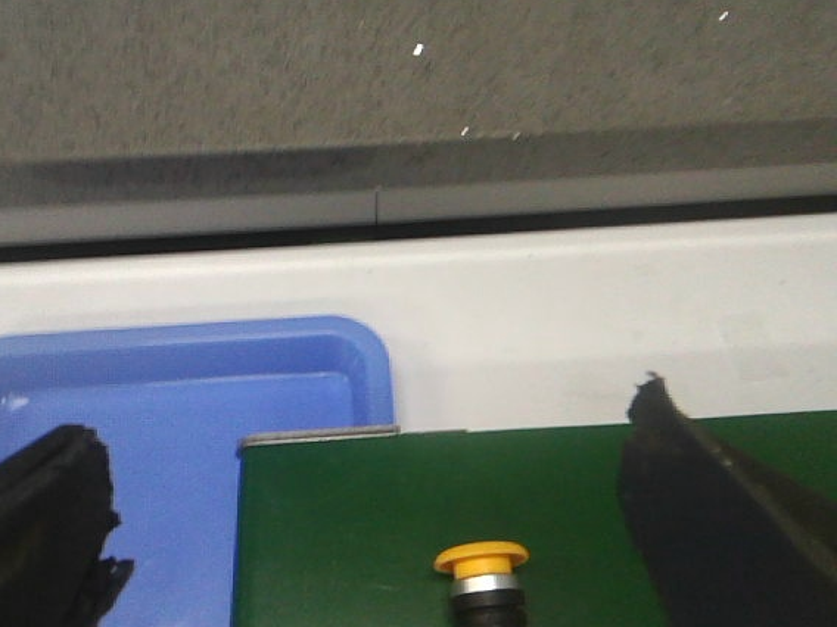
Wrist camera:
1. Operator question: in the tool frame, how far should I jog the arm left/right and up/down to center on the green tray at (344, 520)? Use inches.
left 0.3 in, down 5.3 in
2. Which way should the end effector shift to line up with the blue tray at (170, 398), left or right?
left
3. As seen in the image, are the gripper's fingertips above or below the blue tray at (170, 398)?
below
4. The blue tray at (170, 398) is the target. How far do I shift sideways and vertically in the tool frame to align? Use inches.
left 4.5 in, down 5.4 in
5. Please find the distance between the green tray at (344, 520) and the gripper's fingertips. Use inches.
roughly 8.7 in
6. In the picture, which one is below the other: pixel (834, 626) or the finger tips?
pixel (834, 626)
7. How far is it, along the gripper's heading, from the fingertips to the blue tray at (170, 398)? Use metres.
roughly 0.296 m
